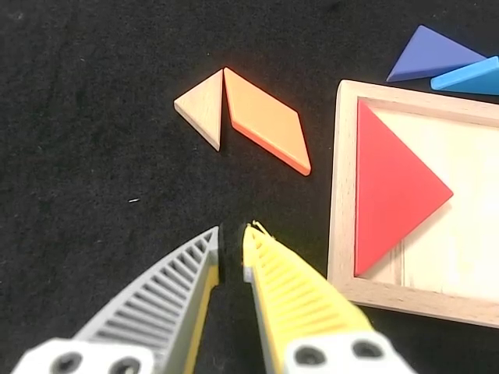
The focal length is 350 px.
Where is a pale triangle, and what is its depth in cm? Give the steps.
Pixel: (204, 104)
Edges: (174, 108), (220, 110)
Size in pixels = √((220 - 174)² + (110 - 108)²) = 46 px
Real size ≈ 2.5 cm
Depth = focal length · real size / size in pixels = 350 · 2.5 / 46 = 19.0 cm
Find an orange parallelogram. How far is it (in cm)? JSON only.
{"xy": [267, 118], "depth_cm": 18.5}
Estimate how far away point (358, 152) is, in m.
0.18
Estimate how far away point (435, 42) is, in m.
0.21
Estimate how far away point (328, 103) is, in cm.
20.1
